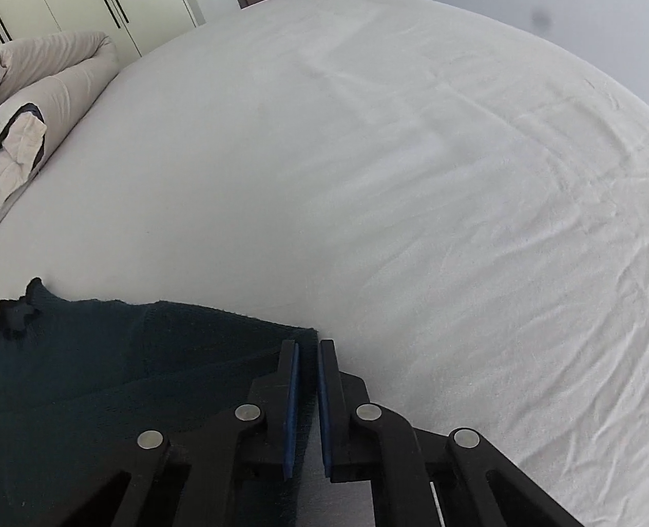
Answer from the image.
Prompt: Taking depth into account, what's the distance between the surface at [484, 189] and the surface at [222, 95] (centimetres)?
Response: roughly 31.2 cm

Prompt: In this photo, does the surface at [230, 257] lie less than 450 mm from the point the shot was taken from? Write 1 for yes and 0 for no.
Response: 1

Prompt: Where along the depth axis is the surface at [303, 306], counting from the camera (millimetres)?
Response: roughly 153 mm

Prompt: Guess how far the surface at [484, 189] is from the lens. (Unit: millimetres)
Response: roughly 164 mm

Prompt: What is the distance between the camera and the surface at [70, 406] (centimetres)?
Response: roughly 13.0 cm

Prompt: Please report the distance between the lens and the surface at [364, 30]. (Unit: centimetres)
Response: roughly 35.7 cm

